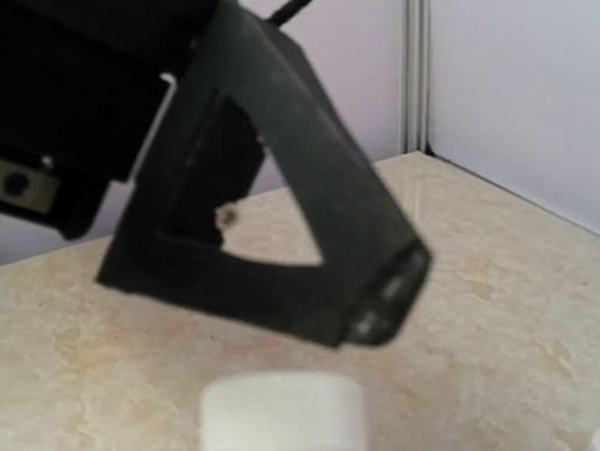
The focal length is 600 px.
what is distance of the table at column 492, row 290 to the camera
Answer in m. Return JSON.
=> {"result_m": 0.588}
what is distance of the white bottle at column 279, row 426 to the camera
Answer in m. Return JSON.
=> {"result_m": 0.078}
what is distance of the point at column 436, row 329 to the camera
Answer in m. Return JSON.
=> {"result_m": 0.538}
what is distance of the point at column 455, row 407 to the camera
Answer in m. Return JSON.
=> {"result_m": 0.451}
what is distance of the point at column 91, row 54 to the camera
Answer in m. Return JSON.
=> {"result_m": 0.118}
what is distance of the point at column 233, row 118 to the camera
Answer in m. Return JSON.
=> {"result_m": 0.118}
